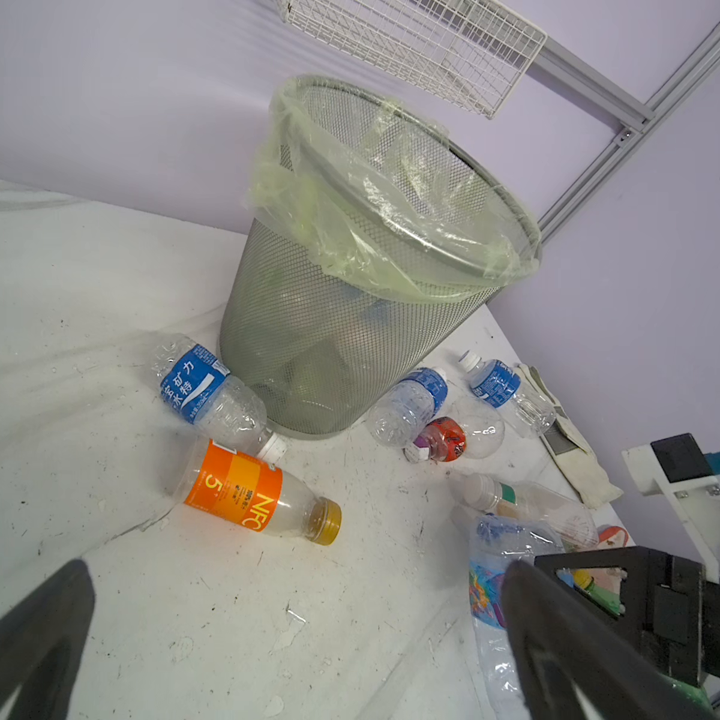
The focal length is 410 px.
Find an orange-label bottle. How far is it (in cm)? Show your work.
Position in the image: (237, 488)
Endpoints: (198, 472), (276, 503)
Apparent span = sqrt((276 - 198)^2 + (503 - 472)^2) = 84 px
Real span ≈ 7.3 cm
Depth = focal length * real span / apparent span = 410 * 7.3 / 84 = 35.6 cm
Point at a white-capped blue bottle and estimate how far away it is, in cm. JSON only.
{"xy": [525, 408], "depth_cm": 64.9}
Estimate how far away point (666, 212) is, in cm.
68.2
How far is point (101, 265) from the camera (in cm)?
51.5
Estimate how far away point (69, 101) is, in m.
0.507
